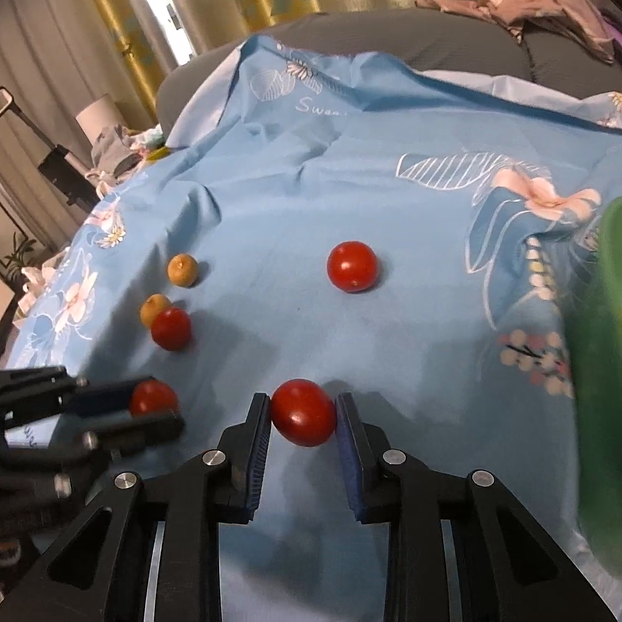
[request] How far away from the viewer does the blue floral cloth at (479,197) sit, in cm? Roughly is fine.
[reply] 18 cm
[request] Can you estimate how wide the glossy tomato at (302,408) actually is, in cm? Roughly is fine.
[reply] 3 cm
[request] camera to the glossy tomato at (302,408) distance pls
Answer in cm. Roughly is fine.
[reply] 11 cm
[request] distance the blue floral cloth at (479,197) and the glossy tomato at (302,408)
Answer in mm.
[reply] 195 mm
